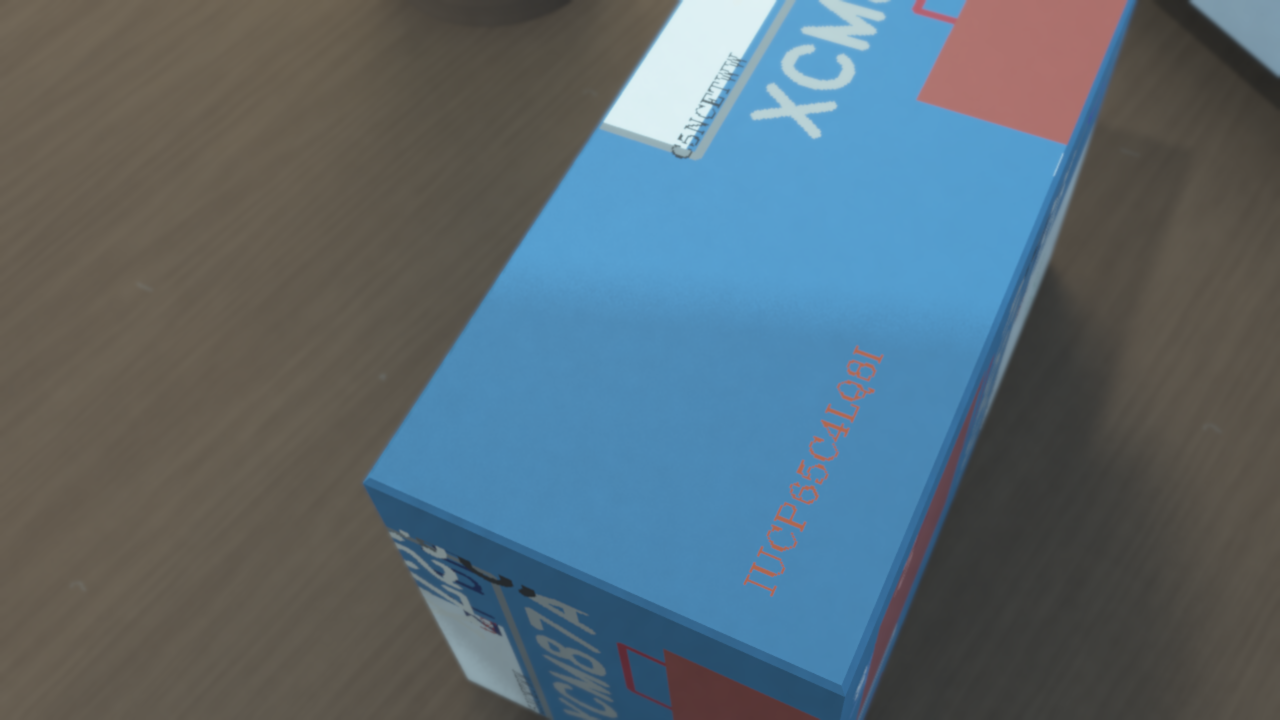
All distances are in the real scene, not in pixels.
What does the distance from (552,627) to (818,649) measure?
0.143ft

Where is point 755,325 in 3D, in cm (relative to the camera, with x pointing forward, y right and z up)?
(17.1, 1.5, 0.5)

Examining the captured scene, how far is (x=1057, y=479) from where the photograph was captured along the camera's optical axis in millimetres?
241

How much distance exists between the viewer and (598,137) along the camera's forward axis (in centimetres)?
19.1

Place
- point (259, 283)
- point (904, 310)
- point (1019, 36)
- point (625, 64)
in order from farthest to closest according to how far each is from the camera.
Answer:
1. point (625, 64)
2. point (259, 283)
3. point (1019, 36)
4. point (904, 310)

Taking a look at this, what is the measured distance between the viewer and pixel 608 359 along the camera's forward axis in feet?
0.557

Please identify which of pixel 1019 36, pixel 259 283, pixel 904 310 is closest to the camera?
pixel 904 310

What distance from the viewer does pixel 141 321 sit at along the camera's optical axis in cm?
27.5

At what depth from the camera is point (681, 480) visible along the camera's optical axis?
160 millimetres

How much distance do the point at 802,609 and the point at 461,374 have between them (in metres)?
0.054

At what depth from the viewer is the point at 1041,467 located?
0.797 ft

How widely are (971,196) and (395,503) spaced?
8.9 cm

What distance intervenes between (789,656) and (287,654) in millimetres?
119

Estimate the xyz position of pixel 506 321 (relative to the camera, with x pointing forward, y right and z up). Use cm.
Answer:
(17.4, -1.8, 0.5)

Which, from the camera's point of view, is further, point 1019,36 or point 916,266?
point 1019,36

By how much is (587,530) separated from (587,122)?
0.520ft

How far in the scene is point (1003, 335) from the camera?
19.3 cm

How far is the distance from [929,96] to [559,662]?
9.9cm

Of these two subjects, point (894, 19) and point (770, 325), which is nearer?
point (770, 325)

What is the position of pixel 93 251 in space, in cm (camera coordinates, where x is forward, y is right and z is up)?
(28.6, -12.0, 2.4)

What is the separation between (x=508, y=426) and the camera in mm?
165

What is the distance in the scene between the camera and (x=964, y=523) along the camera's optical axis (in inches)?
9.36

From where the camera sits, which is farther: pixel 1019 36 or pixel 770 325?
pixel 1019 36
